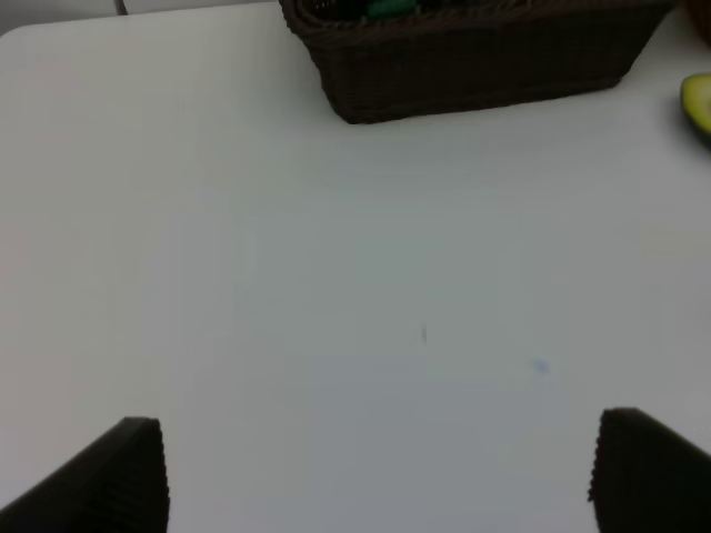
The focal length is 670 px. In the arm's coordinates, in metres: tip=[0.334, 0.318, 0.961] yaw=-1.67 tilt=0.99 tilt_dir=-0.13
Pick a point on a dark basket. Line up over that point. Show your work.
Dark basket: pixel (467, 67)
Where the gripper would land: below the image
Gap right in the image ≈ 0.085 m
Gap up in the image ≈ 0.353 m
Image right, in the arm's axes = (cos(yaw), sin(yaw)) = (cos(-1.67), sin(-1.67)) = (-0.099, -0.995)
Image up, in the arm's axes = (-sin(yaw), cos(yaw)) = (0.995, -0.099)
Move = gap right × image right + gap up × image up = 0.085 × (-0.099, -0.995) + 0.353 × (0.995, -0.099) = (0.343, -0.120) m
Target = tip + move = (0.334, 0.318) + (0.343, -0.120) = (0.677, 0.198) m
Length of the move = √(0.343² + (-0.120)²) = 0.363 m
Lined up to begin with (within 0.02 m)? 0.363 ≥ 0.02, so no
